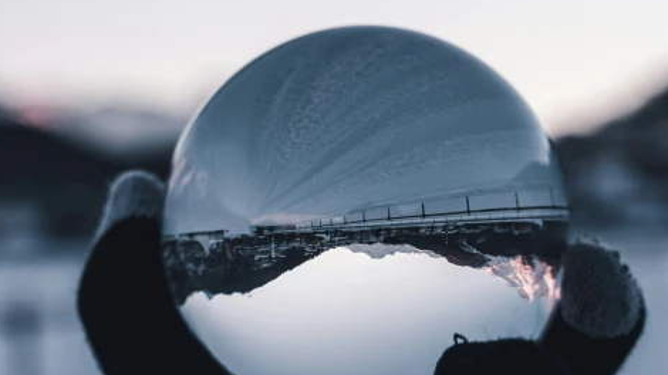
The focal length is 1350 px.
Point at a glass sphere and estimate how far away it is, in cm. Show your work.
Location: (363, 222)
Opposite edges: (201, 338), (522, 102)
Size in the image = √((522 − 201)² + (338 − 102)²) = 398 px
Real size ≈ 7.9 cm
Distance = focal length × real size ÷ size in the image = 1350 × 7.9 ÷ 398 = 26.8 cm
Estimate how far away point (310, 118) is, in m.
0.267
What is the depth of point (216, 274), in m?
0.270
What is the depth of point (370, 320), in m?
0.258
